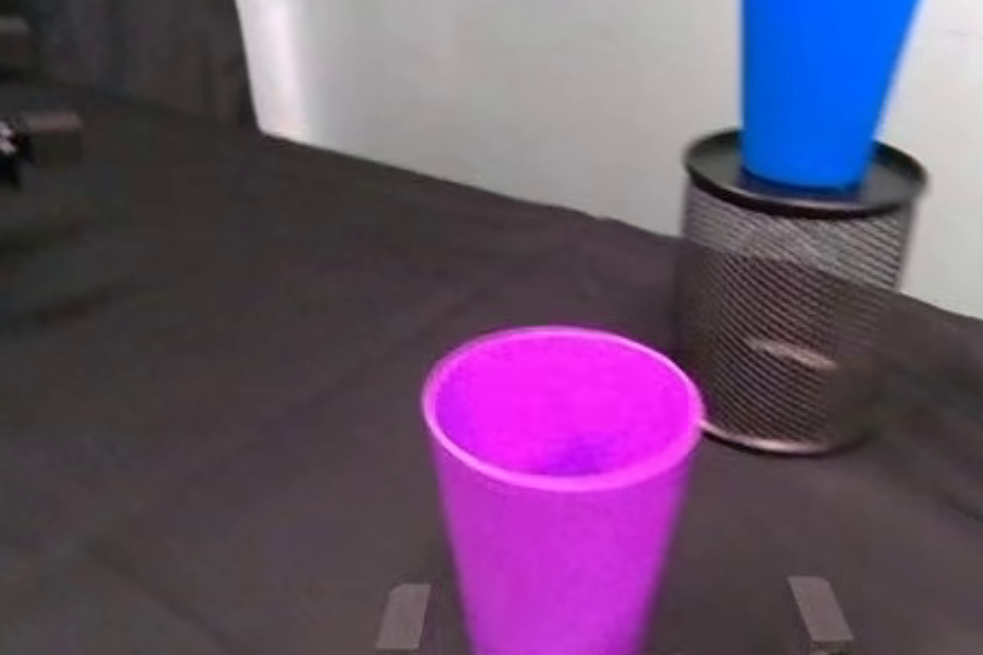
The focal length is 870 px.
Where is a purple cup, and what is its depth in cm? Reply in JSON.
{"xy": [564, 429], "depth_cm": 23.5}
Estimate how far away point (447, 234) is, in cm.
49.0
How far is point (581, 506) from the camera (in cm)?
17.2
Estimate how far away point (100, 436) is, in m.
0.321
